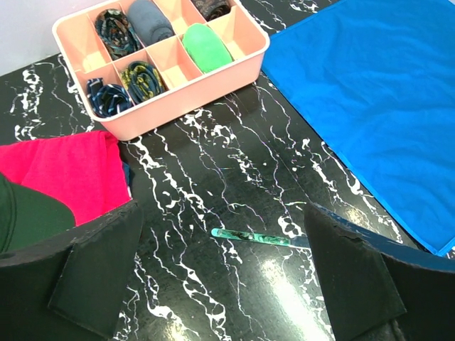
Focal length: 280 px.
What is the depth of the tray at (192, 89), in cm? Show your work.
True span: about 30.3 cm
Edges: (77, 87), (247, 12)
Apparent span = sqrt((247 - 77)^2 + (87 - 12)^2) = 186 px
Distance from the camera = focal length * true span / apparent span = 280 * 30.3 / 186 = 45.6 cm
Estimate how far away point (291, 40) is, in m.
0.55
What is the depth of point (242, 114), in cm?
49.2
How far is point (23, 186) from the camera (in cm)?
40.1
